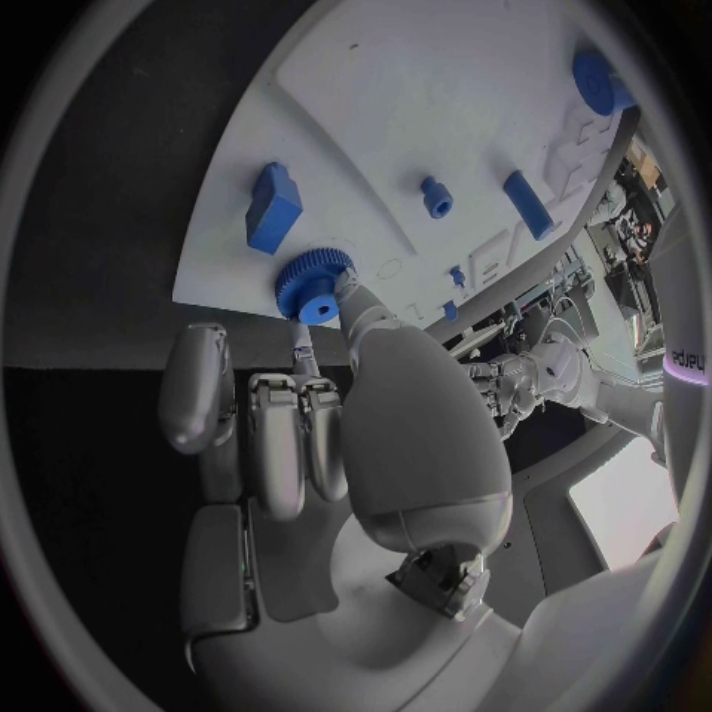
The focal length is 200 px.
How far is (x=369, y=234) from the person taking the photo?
0.119m

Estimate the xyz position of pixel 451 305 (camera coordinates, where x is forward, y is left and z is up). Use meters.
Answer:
(0.297, -0.153, 0.065)

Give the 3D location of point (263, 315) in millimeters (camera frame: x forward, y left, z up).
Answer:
(157, 78, 27)

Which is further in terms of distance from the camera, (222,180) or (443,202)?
(443,202)

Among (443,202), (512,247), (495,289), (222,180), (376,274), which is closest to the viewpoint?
(222,180)

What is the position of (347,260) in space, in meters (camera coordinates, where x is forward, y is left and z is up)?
(0.125, 0.006, 0.050)

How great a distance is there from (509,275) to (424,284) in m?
0.260

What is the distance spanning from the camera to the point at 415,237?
118mm

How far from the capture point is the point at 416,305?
26.2 centimetres

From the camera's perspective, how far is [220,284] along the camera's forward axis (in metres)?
0.102

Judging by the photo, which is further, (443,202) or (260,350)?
(260,350)

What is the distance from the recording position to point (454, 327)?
530 mm

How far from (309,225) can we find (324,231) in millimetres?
10

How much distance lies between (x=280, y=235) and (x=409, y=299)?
194 millimetres

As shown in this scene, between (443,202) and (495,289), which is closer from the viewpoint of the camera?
(443,202)

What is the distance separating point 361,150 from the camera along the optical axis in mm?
60

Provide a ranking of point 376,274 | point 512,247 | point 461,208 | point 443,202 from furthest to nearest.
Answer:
1. point 512,247
2. point 376,274
3. point 461,208
4. point 443,202

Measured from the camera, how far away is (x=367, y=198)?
0.095 metres

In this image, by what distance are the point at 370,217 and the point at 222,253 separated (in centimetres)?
8.5

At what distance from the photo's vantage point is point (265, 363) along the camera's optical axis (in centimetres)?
23.2

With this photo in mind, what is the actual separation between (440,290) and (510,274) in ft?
0.712

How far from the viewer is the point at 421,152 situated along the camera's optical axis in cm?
6.7

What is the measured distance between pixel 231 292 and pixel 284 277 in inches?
1.44
